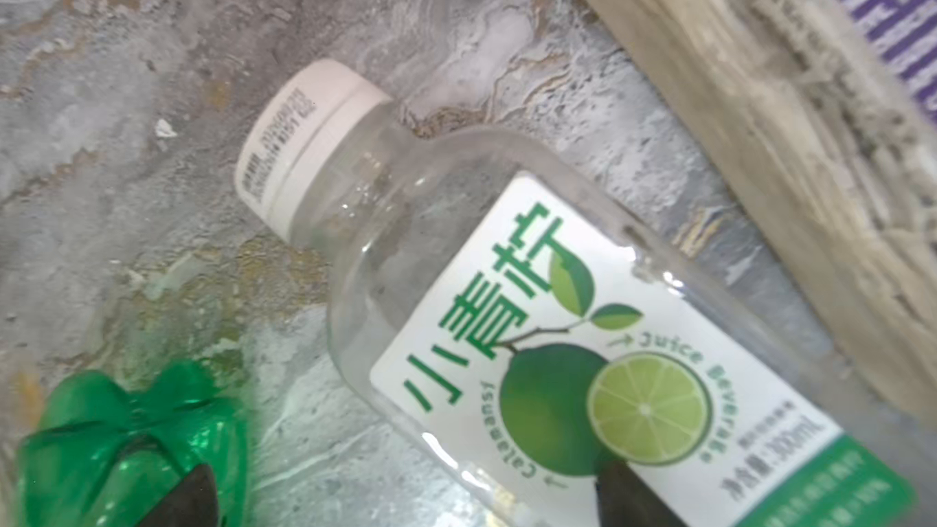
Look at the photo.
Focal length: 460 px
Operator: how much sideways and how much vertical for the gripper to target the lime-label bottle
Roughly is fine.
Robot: Shift it 37 mm right and 22 mm up.
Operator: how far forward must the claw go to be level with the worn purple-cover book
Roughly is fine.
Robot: About 33 mm.
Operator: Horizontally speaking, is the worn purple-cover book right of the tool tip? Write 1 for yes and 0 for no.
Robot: 1
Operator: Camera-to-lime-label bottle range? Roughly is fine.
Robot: Approximately 91 mm.
